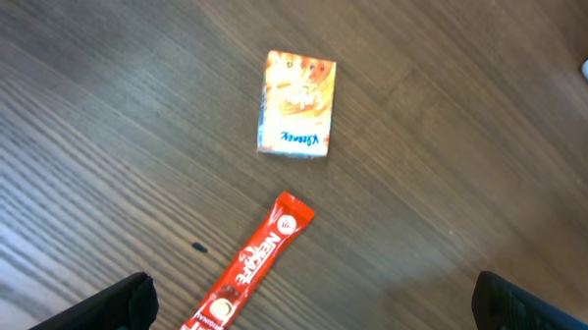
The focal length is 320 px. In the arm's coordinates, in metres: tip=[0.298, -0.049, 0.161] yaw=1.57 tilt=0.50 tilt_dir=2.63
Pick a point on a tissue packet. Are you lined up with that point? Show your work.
Tissue packet: pixel (297, 103)
Going straight down, the gripper lands at: (258, 213)
Gap right in the image ≈ 0.026 m
Gap up in the image ≈ 0.086 m
Image right, in the arm's axes = (cos(yaw), sin(yaw)) = (cos(1.57), sin(1.57)) = (0.001, 1.000)
Image up, in the arm's axes = (-sin(yaw), cos(yaw)) = (-1.000, 0.001)
Move = gap right · image right + gap up · image up = 0.026 · (0.001, 1.000) + 0.086 · (-1.000, 0.001) = (-0.086, 0.026) m
New position = tip + move = (0.298, -0.049) + (-0.086, 0.026) = (0.212, -0.023) m
Distance to move = √((-0.086)² + 0.026²) = 0.090 m
Lined up (within 0.02 m)? 0.090 ≥ 0.02, so no
